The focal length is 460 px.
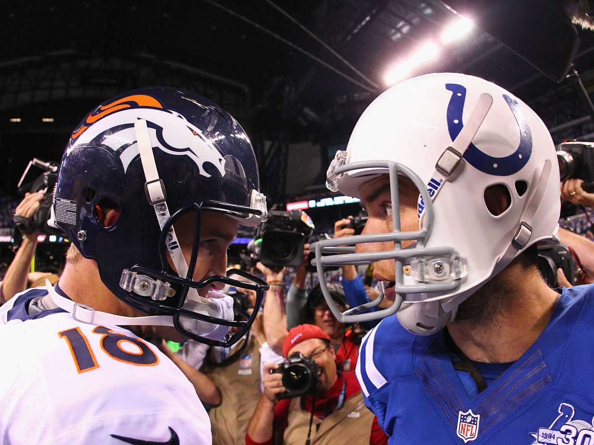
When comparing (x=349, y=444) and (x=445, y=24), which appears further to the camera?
(x=445, y=24)

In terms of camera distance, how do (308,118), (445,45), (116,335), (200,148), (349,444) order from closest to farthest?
(116,335) → (200,148) → (349,444) → (445,45) → (308,118)

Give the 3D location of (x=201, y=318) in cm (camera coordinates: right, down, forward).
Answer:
(-26, 26, 127)

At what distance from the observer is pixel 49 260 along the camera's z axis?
24212 mm

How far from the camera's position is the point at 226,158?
54.8 inches

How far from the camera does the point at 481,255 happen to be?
123 centimetres

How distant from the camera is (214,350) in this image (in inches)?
135

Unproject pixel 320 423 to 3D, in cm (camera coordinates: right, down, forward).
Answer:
(13, 116, 267)

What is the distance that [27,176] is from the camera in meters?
3.32

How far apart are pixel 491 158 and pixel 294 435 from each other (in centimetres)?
208

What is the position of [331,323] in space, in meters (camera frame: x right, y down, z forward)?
(0.25, 0.72, 3.31)

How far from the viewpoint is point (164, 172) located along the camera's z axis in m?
1.29

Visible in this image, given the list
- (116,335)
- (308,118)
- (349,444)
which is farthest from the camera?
(308,118)

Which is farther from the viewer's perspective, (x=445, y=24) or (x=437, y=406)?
(x=445, y=24)

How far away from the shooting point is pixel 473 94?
130cm

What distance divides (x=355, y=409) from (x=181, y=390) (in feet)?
6.18

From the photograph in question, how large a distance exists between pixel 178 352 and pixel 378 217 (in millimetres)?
2766

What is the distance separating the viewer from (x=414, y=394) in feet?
4.48

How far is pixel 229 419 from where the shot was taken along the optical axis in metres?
3.14

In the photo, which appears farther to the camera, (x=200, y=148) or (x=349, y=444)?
(x=349, y=444)

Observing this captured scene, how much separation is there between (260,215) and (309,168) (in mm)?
20779

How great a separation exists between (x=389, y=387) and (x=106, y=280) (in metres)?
0.91

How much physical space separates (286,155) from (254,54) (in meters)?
4.56
